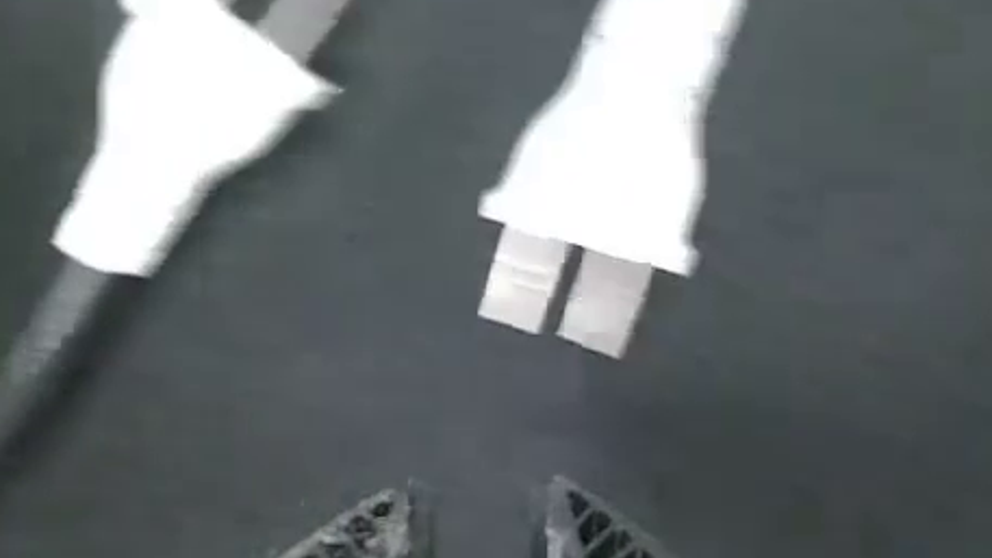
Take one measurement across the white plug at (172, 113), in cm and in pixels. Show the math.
Real span ≈ 4.6 cm
Edge pixels: (64, 253), (244, 21)
Apparent span = sqrt((244 - 64)^2 + (253 - 21)^2) = 294 px
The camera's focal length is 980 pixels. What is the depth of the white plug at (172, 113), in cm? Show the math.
Distance from the camera = focal length * real span / apparent span = 980 * 4.6 / 294 = 15.3 cm
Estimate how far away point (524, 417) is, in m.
0.16
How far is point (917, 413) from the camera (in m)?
0.15
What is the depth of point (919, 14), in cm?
13.6
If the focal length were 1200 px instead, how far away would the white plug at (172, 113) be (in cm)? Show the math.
Distance from the camera = focal length * real span / apparent span = 1200 * 4.6 / 294 = 18.8 cm
